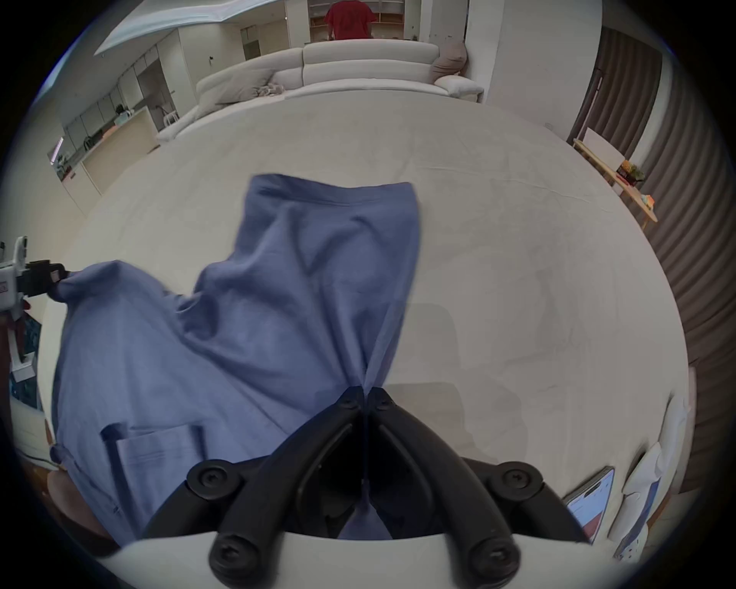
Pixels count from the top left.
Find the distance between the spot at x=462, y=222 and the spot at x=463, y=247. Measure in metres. About 0.029 m
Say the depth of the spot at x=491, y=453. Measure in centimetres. About 9.5 cm
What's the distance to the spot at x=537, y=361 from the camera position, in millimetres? About 118 mm
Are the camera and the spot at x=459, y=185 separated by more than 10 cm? Yes
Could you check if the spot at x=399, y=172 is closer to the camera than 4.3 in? No
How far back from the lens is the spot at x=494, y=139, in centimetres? About 28.3 cm
